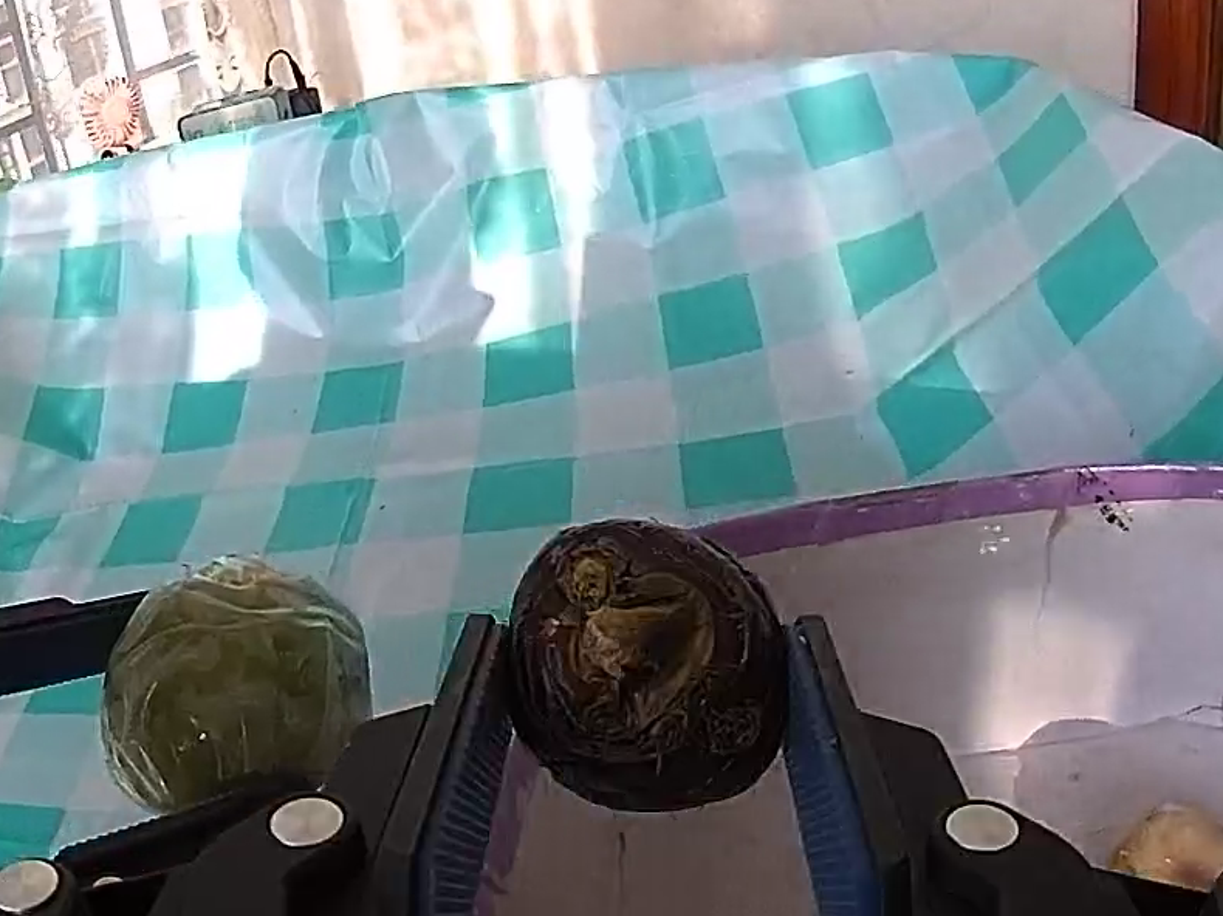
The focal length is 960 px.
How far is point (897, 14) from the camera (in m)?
0.804
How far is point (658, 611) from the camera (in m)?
0.109
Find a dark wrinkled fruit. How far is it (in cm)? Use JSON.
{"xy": [647, 663], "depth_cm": 10.6}
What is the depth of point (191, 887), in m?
0.066
